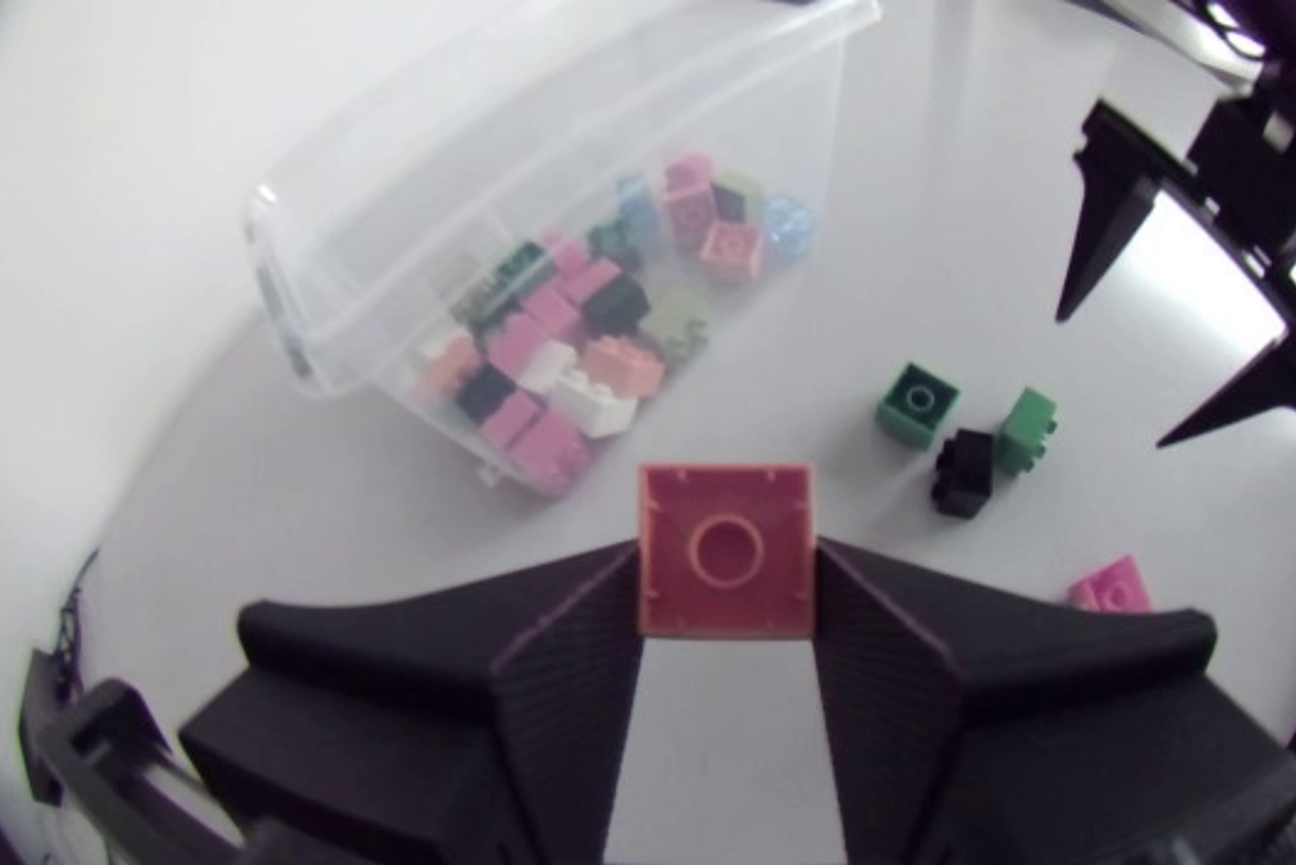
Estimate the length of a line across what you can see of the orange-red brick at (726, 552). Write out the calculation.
True span ≈ 3.2 cm
Edge pixels: (726, 467), (726, 639)
Span in the image = 639 − 467 = 172 px
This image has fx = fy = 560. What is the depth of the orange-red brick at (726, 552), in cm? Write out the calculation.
Distance = focal length × true span / span in the image = 560 × 3.2 / 172 = 10.4 cm
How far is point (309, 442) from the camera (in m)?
0.32
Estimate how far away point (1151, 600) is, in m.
0.21
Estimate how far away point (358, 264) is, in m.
0.25
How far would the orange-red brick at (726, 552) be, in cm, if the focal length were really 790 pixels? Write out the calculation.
Distance = focal length × true span / span in the image = 790 × 3.2 / 172 = 14.7 cm
